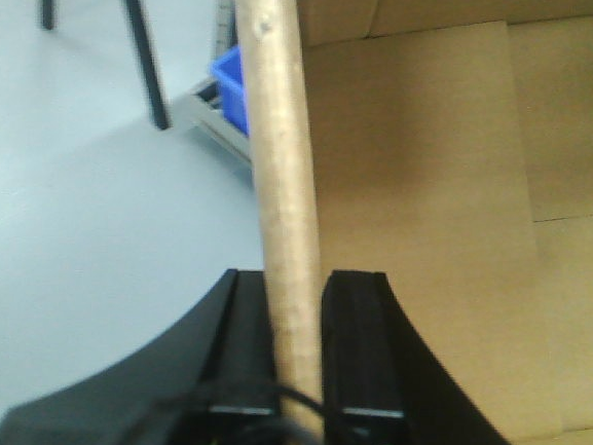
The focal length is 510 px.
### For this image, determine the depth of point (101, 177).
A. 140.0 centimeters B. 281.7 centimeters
A. 140.0 centimeters

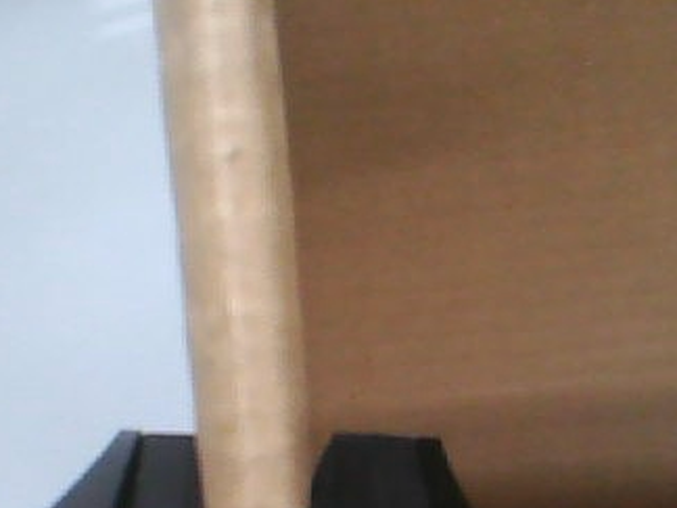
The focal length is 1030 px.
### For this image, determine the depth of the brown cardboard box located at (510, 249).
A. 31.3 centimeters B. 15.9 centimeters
A. 31.3 centimeters

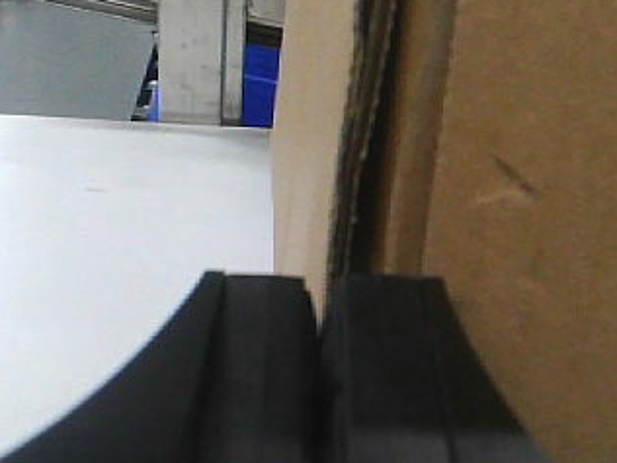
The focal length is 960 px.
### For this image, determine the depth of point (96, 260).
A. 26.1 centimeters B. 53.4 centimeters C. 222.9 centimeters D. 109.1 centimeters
B. 53.4 centimeters

